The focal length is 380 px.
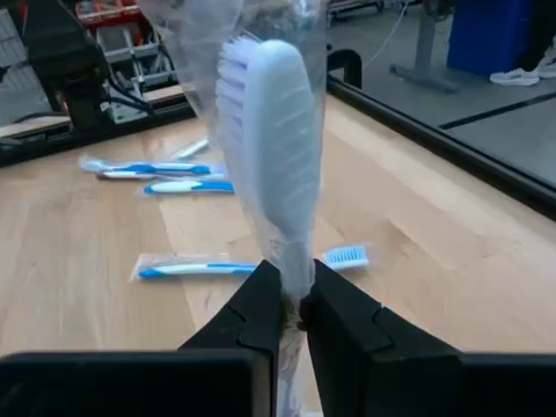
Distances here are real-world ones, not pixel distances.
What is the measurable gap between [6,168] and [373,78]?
292.8cm

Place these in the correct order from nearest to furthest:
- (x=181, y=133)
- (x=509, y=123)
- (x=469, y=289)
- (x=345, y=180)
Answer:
(x=469, y=289)
(x=345, y=180)
(x=181, y=133)
(x=509, y=123)

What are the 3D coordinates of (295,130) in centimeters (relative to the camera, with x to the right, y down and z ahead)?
(0.3, -1.5, 7.2)

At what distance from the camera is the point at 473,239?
0.311 metres

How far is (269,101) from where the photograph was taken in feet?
0.222

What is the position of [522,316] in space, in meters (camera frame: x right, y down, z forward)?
(0.158, 0.070, 0.250)

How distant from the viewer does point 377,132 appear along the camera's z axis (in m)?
0.476

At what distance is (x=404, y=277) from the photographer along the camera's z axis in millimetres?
284

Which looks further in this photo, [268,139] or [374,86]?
[374,86]

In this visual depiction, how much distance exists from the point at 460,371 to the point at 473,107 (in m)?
2.760

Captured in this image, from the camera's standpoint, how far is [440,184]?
37.4cm

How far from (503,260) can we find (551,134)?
2.252m

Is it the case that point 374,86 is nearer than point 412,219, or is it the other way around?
point 412,219

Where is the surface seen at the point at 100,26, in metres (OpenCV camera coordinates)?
(-0.890, -0.914, 1.798)

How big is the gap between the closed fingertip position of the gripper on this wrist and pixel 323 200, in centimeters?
26.4

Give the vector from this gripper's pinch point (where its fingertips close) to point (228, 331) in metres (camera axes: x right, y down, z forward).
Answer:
(-0.012, 0.002, -0.047)

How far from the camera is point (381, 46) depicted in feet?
11.817

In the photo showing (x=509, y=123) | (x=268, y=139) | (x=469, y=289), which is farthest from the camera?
(x=509, y=123)

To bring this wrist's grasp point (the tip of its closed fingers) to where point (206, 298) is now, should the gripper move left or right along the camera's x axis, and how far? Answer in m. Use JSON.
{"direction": "left", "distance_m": 0.058}

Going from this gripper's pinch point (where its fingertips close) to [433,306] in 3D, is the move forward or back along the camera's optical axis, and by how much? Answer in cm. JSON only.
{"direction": "forward", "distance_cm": 15.2}

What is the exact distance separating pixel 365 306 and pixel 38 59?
54.0 cm

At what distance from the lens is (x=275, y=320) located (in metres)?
0.068

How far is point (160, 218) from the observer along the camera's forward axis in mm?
368

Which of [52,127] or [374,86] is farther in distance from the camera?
[374,86]

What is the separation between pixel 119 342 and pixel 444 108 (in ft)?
8.524

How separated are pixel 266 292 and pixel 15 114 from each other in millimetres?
3606

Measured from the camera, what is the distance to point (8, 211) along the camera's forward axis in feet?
1.312
